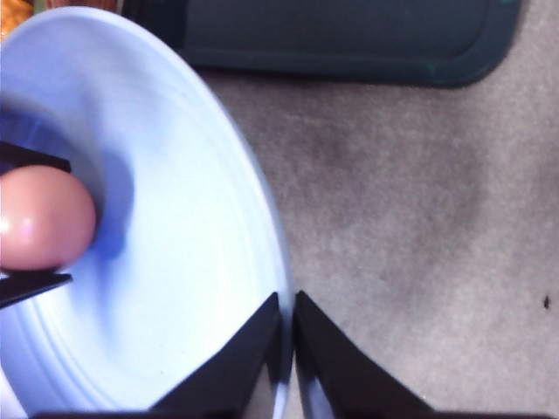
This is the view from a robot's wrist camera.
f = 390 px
(1) How far apart, point to point, are the egg seen at (44, 218) and the spot at pixel (134, 295)? Answer in centimeters. Digits only.
Solution: 4.9
(2) How far does the egg seen at (44, 218) lie from the point of view of this shot? Answer in centimeters. Digits only.
Solution: 15.9
(3) Is the spot at pixel (71, 385) more remote from the camera than the spot at pixel (30, 40)? True or false?
Solution: True.
(4) Any idea how far the spot at pixel (241, 254) is from the spot at pixel (450, 110)? Answer in centimeters. Digits only.
Solution: 12.3
